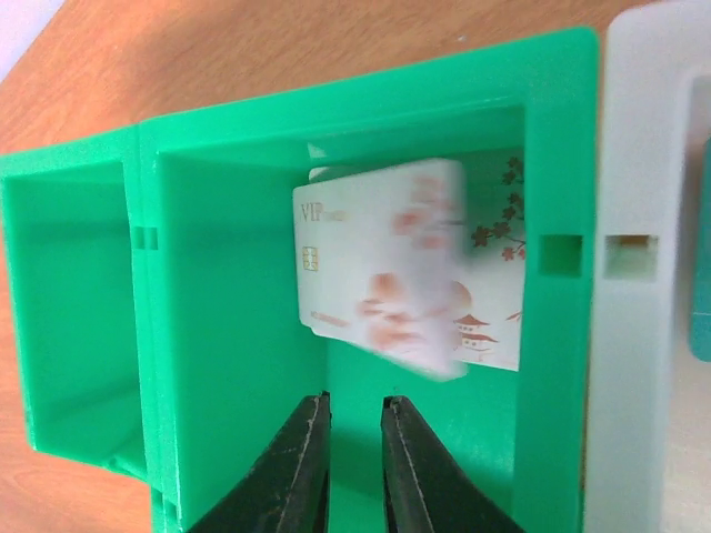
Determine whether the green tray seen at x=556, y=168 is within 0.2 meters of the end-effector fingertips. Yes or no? Yes.
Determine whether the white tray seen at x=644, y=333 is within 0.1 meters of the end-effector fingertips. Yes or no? Yes.
